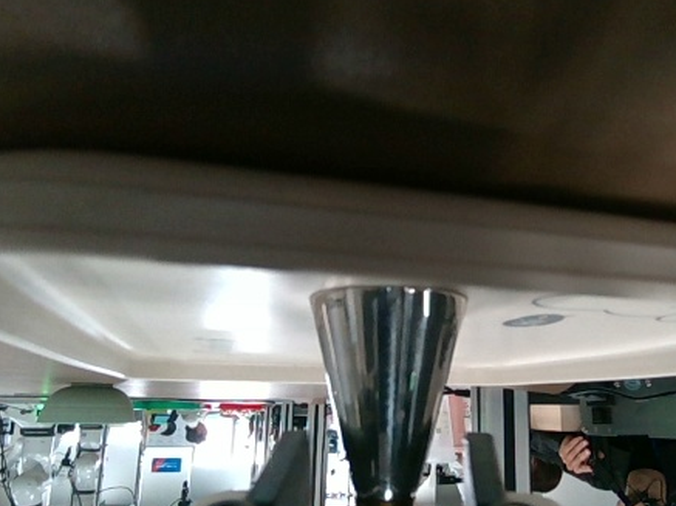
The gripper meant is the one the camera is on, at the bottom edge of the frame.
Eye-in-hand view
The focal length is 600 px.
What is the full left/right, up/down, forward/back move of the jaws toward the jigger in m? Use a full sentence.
From the current fingertip position, the jigger is reached by moving 0.003 m right, 0.049 m up and 0.032 m back.
